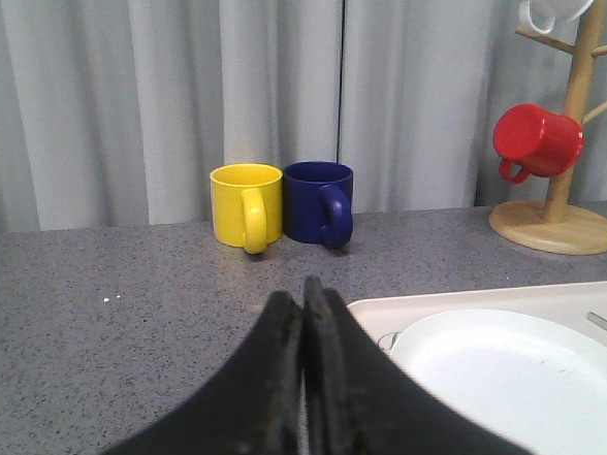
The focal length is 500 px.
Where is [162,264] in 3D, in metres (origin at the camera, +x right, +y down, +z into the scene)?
(-0.159, 0.042, 0.575)

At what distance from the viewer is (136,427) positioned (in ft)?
1.176

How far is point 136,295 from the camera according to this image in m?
0.515

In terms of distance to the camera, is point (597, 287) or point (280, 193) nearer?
point (597, 287)

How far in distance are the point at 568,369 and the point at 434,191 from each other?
35.1 centimetres

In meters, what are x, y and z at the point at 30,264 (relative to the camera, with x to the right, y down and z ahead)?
(-0.309, 0.042, 0.579)

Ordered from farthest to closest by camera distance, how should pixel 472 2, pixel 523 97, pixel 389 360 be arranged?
pixel 523 97, pixel 472 2, pixel 389 360

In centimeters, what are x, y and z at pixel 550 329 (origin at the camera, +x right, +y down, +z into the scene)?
(20.5, 8.4, 42.7)

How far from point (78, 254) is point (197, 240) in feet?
0.450

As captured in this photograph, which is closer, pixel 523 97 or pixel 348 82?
pixel 348 82

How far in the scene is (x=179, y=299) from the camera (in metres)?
0.507

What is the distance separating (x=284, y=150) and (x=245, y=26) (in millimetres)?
167

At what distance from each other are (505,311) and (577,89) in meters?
0.297

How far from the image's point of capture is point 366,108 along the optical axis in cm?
64.9

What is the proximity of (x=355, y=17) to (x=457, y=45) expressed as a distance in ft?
0.449

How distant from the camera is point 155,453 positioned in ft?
0.191

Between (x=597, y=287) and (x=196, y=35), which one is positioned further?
(x=196, y=35)

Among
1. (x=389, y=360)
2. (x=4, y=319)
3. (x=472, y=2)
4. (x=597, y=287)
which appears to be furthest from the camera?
(x=472, y=2)

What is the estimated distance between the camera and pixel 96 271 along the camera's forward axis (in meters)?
0.561

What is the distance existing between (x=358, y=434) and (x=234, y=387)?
0.069ft

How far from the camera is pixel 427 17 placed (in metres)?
0.624

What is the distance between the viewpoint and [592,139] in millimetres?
726

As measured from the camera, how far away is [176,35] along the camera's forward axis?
1.985 feet
